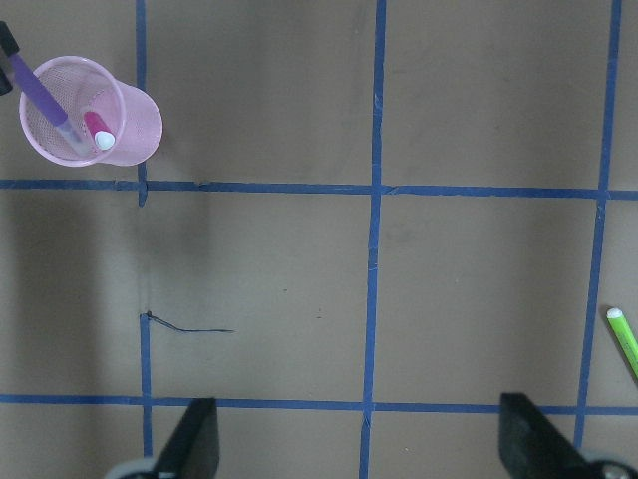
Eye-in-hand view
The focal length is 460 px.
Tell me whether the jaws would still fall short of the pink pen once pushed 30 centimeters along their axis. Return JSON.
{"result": false}

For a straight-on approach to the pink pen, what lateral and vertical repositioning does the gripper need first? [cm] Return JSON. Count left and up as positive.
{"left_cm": 18.7, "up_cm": 11.7}

